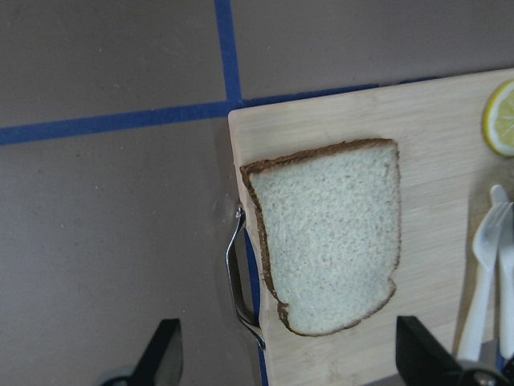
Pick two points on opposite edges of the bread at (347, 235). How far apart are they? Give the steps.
Physical size ≈ 10.3 cm
Edge pixels: (261, 254), (399, 224)
Apparent size = sqrt((399 - 261)^2 + (254 - 224)^2) = 141 px
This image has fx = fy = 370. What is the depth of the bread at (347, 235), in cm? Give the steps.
Distance = focal length * physical size / apparent size = 370 * 10.3 / 141 = 27.0 cm
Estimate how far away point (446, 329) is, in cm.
32.4
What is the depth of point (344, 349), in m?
0.300
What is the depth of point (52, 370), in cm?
25.3
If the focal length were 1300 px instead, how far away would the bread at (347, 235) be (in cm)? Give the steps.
Distance = focal length * physical size / apparent size = 1300 * 10.3 / 141 = 95.0 cm
